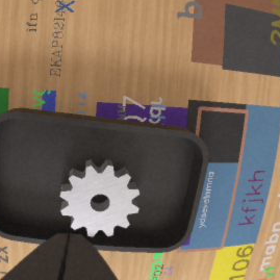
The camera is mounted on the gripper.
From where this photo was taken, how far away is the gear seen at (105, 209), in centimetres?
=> 21.0 cm
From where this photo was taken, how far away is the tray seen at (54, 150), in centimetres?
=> 20.7 cm
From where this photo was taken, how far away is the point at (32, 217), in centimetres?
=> 21.6 cm
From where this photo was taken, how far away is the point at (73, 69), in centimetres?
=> 20.0 cm
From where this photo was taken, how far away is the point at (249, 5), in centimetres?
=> 21.4 cm
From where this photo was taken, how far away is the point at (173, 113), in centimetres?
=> 22.1 cm
